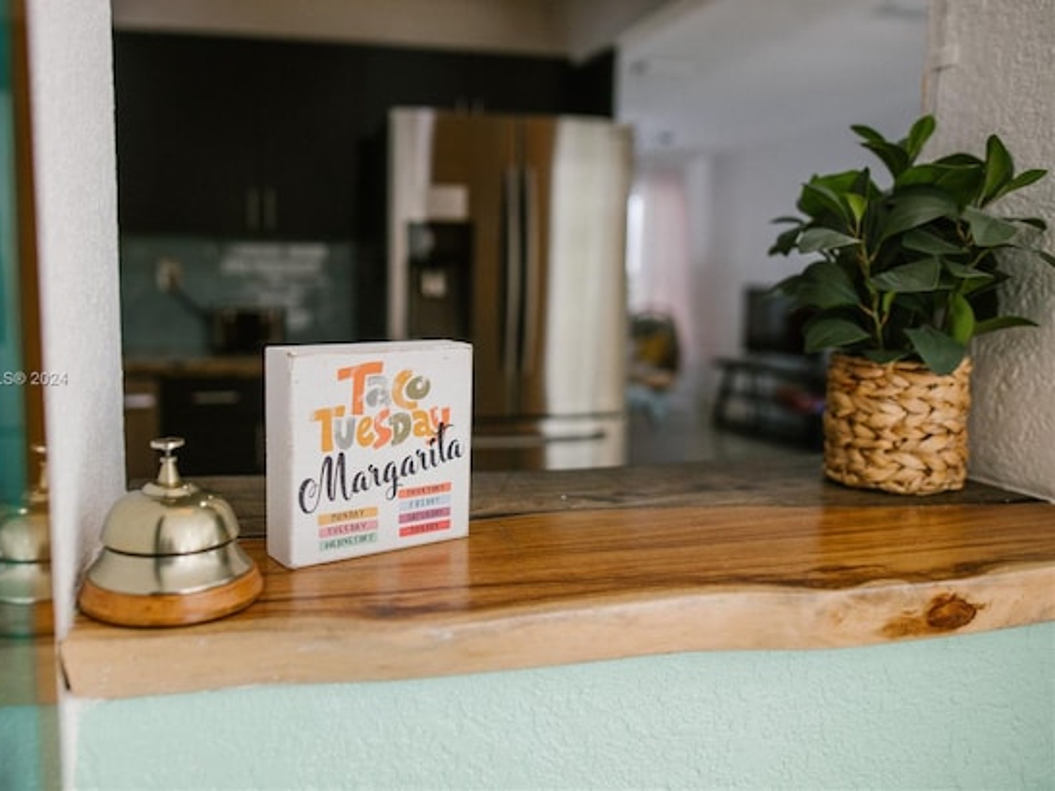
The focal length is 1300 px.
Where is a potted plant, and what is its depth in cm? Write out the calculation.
Position in the image: (905, 301)
Edge pixels: (882, 487), (928, 116)
Apparent size = sqrt((928 - 882)**2 + (487 - 116)**2) = 374 px
True size ~ 34.1 cm
Depth = focal length * true size / apparent size = 1300 * 34.1 / 374 = 118.5 cm
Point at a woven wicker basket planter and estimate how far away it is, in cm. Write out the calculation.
Position in the image: (895, 427)
Edge pixels: (826, 408), (967, 444)
Apparent size = sqrt((967 - 826)**2 + (444 - 408)**2) = 146 px
True size ~ 13.5 cm
Depth = focal length * true size / apparent size = 1300 * 13.5 / 146 = 120.2 cm
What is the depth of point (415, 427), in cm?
100.3
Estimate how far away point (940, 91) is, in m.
1.308
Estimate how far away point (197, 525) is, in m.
0.882
